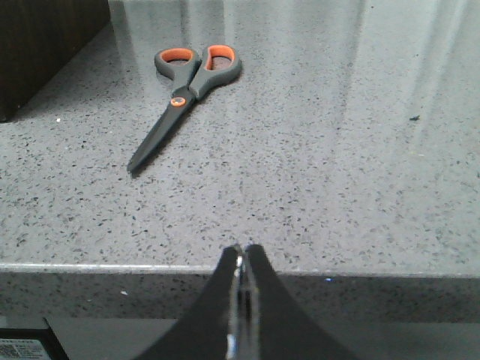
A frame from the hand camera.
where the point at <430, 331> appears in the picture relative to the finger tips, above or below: below
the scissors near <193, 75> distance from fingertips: 9.0 inches
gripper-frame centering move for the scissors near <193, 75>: left by 1.5 inches, up by 1.5 inches
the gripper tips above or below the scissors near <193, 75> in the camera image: below
